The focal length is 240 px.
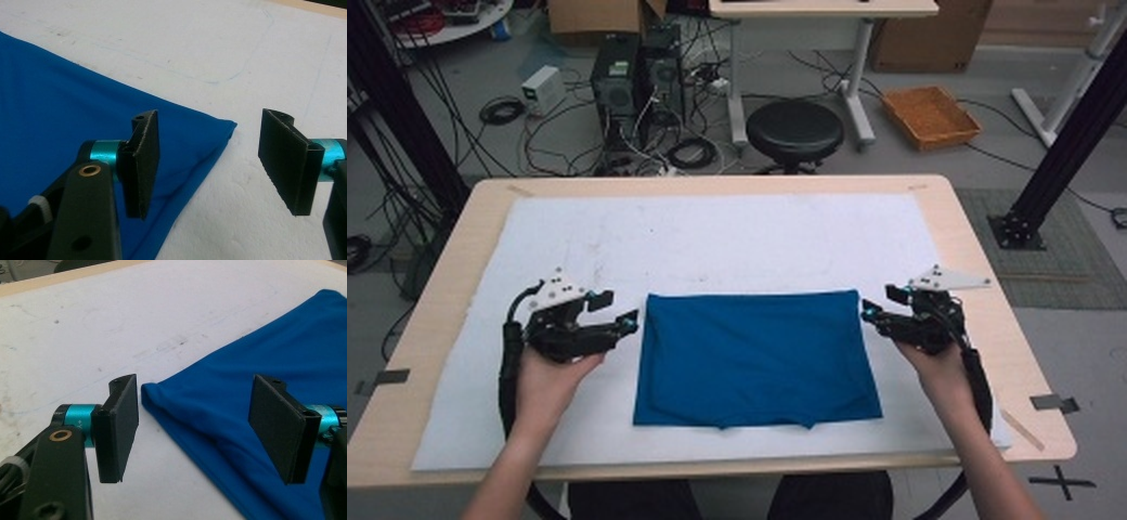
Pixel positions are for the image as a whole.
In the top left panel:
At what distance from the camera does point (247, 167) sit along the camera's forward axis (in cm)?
17.4

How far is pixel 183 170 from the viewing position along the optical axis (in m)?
0.168

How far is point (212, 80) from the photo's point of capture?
0.235 m

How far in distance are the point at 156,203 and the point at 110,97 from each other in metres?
0.111

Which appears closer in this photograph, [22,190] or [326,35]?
[22,190]

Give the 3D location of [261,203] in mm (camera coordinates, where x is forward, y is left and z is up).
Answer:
(156, -60, -50)

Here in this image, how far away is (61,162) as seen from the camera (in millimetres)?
184

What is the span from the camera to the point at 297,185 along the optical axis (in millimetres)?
80

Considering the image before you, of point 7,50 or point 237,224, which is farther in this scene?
point 7,50

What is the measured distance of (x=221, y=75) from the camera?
0.784 ft

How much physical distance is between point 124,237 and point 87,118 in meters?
0.107

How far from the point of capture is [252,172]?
17.1cm

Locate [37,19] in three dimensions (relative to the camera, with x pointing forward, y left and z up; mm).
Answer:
(335, 188, 154)

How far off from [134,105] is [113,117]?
0.069 feet

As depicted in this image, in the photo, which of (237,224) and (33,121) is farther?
(33,121)

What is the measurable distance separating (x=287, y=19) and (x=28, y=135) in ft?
1.076

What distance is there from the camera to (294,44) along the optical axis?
267 millimetres

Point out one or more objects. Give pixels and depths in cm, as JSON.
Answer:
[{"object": "cloth", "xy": [38, 108], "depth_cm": 21.8}, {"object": "white sheet", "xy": [282, 60], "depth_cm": 25.0}]
